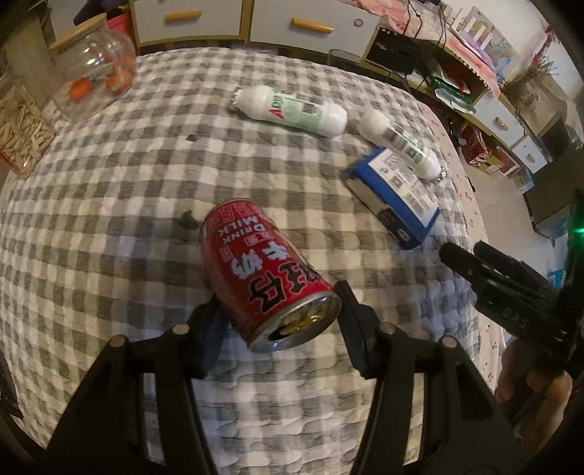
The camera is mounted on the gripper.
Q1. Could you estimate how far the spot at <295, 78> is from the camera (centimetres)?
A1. 25.3 centimetres

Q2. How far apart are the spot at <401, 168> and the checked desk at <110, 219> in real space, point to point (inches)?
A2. 10.6 inches

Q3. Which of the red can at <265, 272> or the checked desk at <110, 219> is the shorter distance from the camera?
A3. The red can

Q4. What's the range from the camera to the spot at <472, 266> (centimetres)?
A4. 11.7 centimetres

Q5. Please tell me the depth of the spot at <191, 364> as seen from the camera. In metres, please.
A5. 0.060 metres

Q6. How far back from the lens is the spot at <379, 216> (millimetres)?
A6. 191 millimetres

